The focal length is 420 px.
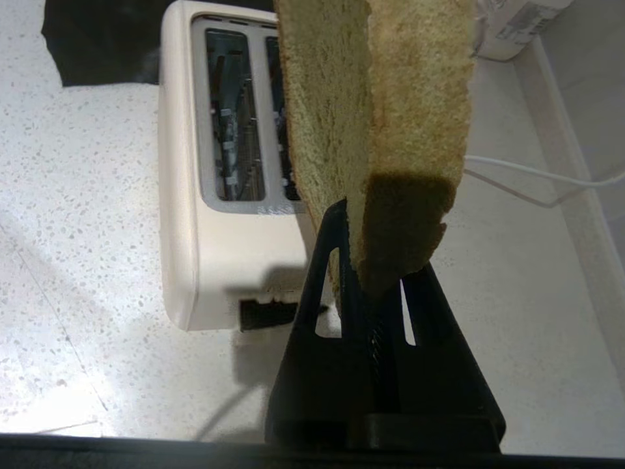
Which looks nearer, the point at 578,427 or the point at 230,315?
the point at 230,315

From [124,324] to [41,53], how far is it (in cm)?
27.1

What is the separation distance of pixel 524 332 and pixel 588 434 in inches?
5.19

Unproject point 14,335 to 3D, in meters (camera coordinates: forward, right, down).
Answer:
(0.319, -0.223, 0.076)

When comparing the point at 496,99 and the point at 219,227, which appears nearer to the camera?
the point at 219,227

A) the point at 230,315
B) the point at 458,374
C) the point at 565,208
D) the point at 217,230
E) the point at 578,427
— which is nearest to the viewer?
the point at 458,374

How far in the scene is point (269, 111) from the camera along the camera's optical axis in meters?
0.276

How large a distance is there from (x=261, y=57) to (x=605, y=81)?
488mm

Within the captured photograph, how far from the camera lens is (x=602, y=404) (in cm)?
48.9

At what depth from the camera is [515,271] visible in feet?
1.686

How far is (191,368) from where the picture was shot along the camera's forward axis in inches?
13.75

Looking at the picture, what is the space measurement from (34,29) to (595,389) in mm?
721

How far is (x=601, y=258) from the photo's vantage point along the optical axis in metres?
0.538

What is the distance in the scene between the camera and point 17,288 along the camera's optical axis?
12.98 inches

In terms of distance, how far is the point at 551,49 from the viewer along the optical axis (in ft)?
1.975

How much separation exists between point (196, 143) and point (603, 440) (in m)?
0.545

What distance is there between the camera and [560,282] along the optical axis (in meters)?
0.532

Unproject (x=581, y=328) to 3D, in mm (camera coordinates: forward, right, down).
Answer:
(516, 336, 118)

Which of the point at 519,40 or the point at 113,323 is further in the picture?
the point at 519,40

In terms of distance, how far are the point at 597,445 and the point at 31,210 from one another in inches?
24.57

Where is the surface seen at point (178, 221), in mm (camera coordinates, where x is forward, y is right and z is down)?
(226, -71, -7)

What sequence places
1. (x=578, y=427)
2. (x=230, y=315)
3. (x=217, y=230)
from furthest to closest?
(x=578, y=427), (x=230, y=315), (x=217, y=230)

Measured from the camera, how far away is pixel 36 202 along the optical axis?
355 millimetres
